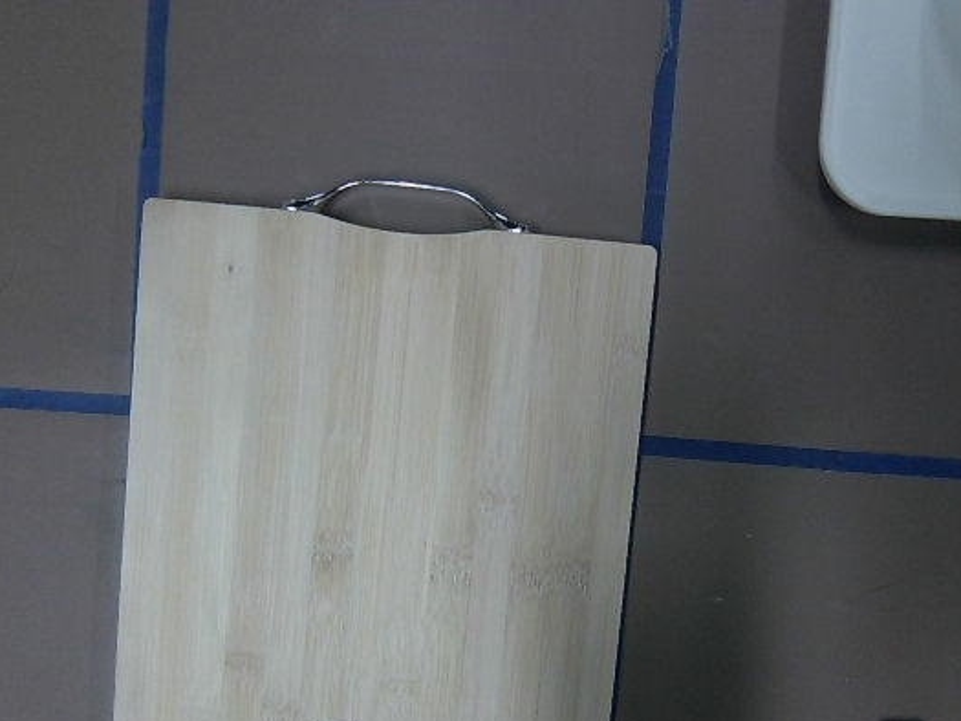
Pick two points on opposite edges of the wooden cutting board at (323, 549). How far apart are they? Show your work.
Real size ≈ 23.9 cm
Opposite edges: (125, 536), (623, 571)
Size in the image = sqrt((623 - 125)^2 + (571 - 536)^2) = 499 px
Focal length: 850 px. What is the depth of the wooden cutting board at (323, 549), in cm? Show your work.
Distance = focal length * real size / size in the image = 850 * 23.9 / 499 = 40.7 cm
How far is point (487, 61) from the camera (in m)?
0.39
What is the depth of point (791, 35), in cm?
39.1
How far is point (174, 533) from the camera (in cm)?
40.4
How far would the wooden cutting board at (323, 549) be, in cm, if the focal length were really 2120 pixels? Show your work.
Distance = focal length * real size / size in the image = 2120 * 23.9 / 499 = 101.5 cm
